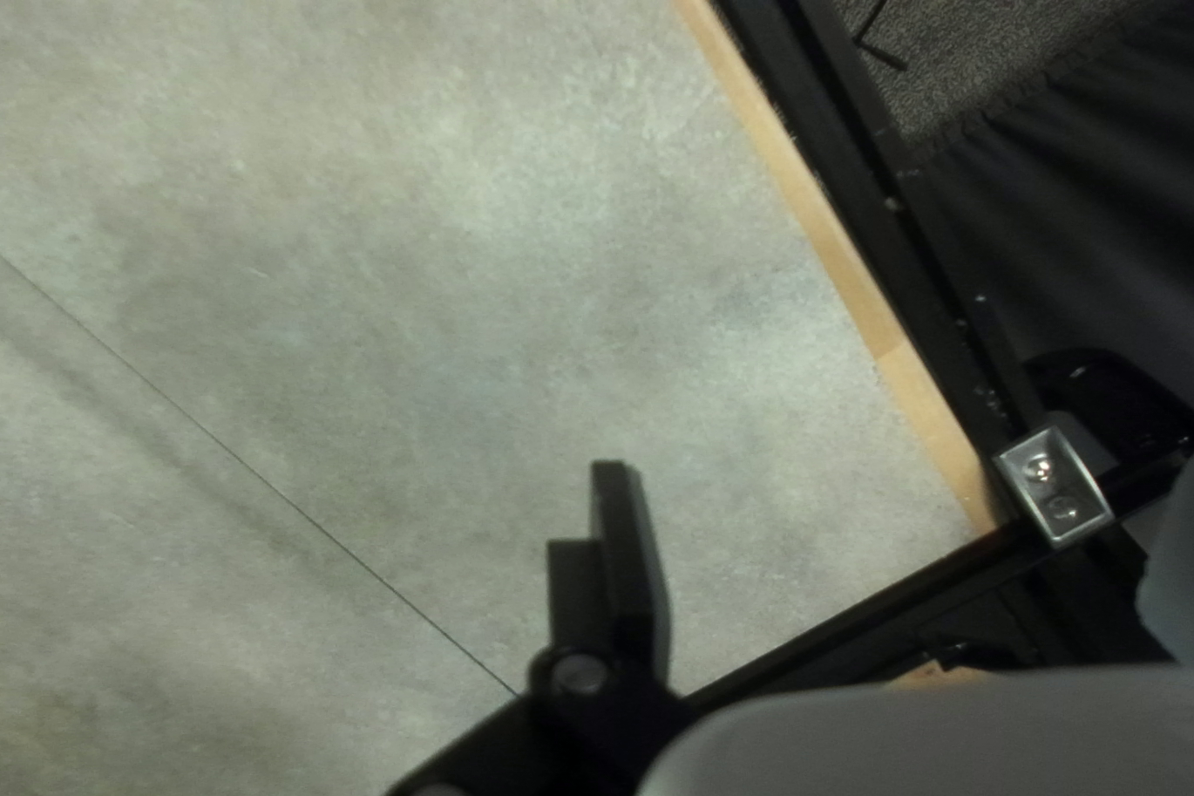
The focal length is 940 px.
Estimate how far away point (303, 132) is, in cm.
22.1
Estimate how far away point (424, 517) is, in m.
0.29
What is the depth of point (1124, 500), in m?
0.28
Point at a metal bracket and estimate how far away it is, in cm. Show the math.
Location: (1051, 482)
Opposite edges: (1022, 438), (1087, 535)
Apparent size = sqrt((1087 - 1022)**2 + (535 - 438)**2) = 117 px
Physical size ~ 3.4 cm
Distance = focal length * physical size / apparent size = 940 * 3.4 / 117 = 27.3 cm
